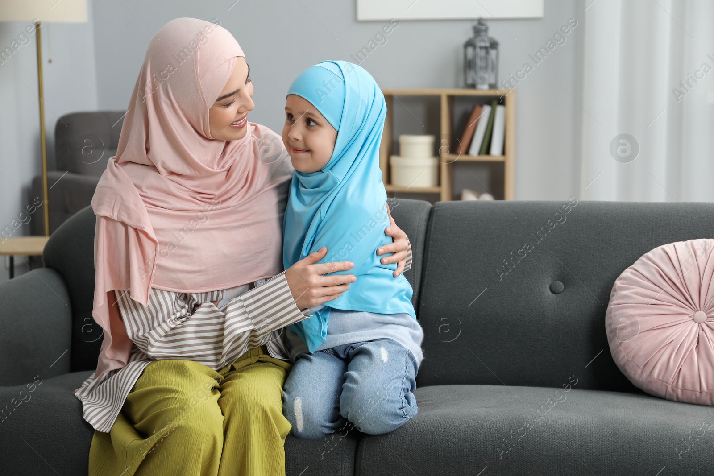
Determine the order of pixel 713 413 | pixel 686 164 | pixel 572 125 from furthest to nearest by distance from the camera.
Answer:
pixel 572 125 > pixel 686 164 > pixel 713 413

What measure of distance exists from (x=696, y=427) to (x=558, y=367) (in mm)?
390

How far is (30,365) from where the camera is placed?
1.60m

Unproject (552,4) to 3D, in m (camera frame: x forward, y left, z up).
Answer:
(3.55, -1.10, 1.31)

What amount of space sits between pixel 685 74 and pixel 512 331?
1960 mm

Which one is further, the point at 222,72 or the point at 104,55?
the point at 104,55

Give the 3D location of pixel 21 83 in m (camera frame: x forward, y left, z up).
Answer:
(3.37, 1.79, 0.83)

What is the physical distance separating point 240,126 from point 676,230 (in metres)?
1.13

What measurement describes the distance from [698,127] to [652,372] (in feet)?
6.03

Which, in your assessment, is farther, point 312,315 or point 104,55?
point 104,55

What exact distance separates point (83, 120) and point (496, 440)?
2987 mm

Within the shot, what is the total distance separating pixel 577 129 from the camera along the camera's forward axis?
3.62 m

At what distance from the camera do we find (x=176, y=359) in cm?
140

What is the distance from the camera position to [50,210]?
3.40m

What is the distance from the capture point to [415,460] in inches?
50.5

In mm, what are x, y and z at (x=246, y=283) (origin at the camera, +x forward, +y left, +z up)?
(1488, 259, -107)

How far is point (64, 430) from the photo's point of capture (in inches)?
52.5

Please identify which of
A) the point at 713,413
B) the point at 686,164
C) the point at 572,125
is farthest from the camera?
the point at 572,125

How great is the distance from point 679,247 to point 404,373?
2.44 ft

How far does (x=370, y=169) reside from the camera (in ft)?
4.97

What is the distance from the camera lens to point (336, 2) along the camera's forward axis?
3795 mm

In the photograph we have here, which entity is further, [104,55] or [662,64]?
[104,55]

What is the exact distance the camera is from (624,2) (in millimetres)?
3100
